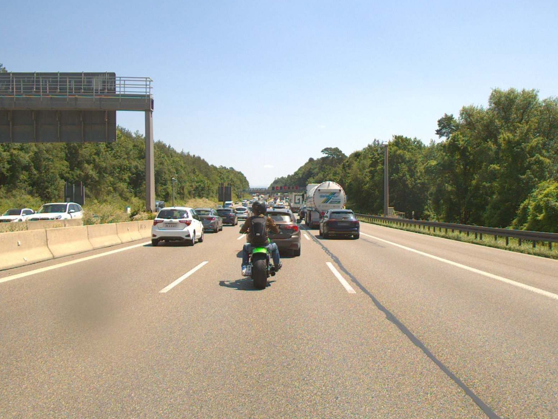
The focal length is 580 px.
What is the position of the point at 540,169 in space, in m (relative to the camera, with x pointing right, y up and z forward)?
(21.28, 3.09, 46.09)

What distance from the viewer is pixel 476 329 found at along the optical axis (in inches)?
289

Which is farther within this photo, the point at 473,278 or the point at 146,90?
the point at 146,90

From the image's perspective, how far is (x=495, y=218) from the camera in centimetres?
4661

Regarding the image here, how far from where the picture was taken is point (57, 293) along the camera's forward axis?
10297 mm

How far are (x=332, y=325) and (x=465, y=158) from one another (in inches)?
2280

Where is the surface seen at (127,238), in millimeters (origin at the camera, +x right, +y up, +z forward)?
(-6430, -1188, 24665)

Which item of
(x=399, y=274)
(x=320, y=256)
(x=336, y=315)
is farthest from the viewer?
(x=320, y=256)

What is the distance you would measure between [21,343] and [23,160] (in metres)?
72.8

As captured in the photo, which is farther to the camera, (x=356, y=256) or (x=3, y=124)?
(x=3, y=124)

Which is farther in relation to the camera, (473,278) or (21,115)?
(21,115)

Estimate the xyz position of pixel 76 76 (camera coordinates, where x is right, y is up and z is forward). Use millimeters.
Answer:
(-12258, 7665, 35262)

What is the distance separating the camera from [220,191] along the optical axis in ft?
262

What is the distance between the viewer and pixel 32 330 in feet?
24.2

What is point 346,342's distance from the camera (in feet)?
21.7

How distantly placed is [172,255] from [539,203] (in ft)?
96.4

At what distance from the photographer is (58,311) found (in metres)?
8.60

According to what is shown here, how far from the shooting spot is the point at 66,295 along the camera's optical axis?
10122 mm

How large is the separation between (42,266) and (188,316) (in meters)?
8.11

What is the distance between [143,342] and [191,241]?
53.2 feet

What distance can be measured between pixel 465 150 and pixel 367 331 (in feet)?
197

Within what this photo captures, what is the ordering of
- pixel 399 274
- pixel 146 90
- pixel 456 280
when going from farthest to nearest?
pixel 146 90
pixel 399 274
pixel 456 280

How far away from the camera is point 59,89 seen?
35.0 meters
